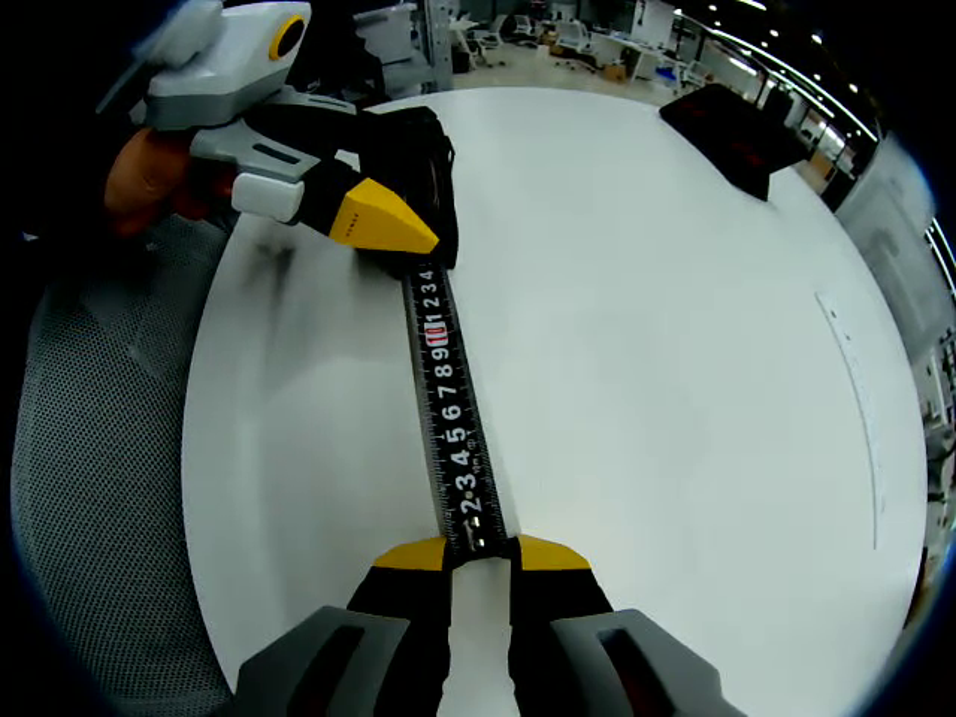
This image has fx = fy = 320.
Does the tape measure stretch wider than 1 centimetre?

yes

